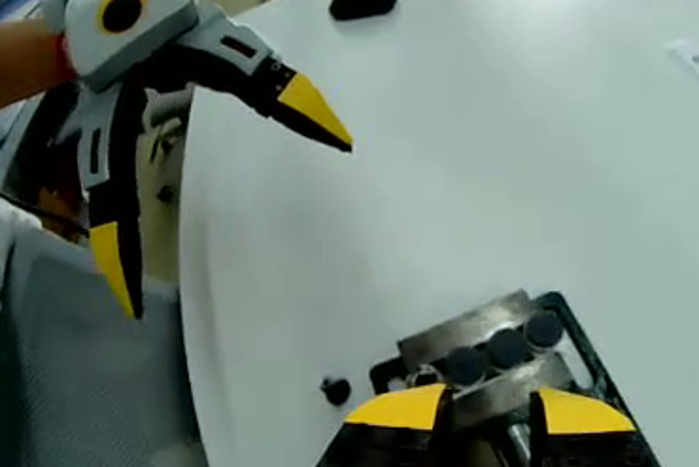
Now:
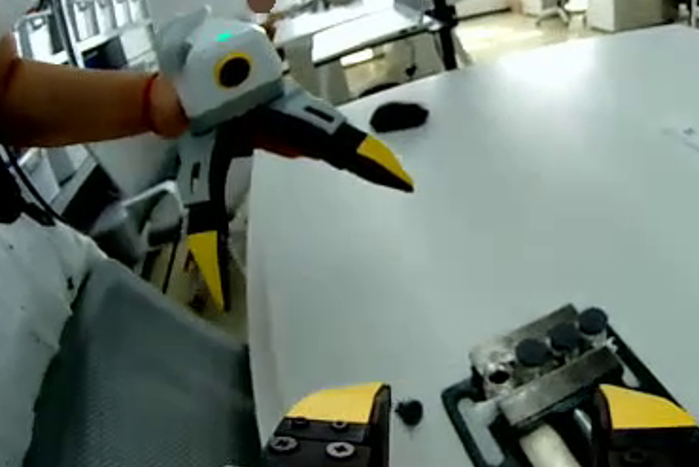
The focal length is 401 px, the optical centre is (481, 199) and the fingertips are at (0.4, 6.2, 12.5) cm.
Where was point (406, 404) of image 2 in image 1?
[332, 383]
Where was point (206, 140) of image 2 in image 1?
[108, 97]
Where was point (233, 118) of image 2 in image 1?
[135, 64]
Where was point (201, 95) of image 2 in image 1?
[87, 48]
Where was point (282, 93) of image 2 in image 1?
[196, 22]
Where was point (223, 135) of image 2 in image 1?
[128, 85]
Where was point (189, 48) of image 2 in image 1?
out of view
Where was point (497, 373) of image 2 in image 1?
[428, 375]
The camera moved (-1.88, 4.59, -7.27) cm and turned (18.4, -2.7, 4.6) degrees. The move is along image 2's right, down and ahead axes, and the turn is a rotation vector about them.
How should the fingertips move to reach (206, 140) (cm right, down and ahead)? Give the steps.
Match in image 1: (108, 97)
Lens distortion: too large to triangulate
Depth ≈ 23.0 cm
Right of the camera ≈ -19.1 cm
Down from the camera ≈ -4.1 cm
From the fingertips = (right, down, depth) - fingertips = (-19.1, -4.1, 23.0) - (0.4, 6.2, 12.5) = (-19.5, -10.3, 10.5) cm
Would the fingertips close on that exact spot? no
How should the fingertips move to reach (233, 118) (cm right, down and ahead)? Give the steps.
Match in image 1: (135, 64)
Lens distortion: too large to triangulate
Depth ≈ 24.5 cm
Right of the camera ≈ -17.9 cm
Down from the camera ≈ -5.9 cm
From the fingertips = (right, down, depth) - fingertips = (-17.9, -5.9, 24.5) - (0.4, 6.2, 12.5) = (-18.3, -12.1, 12.0) cm
Would the fingertips close on that exact spot? no
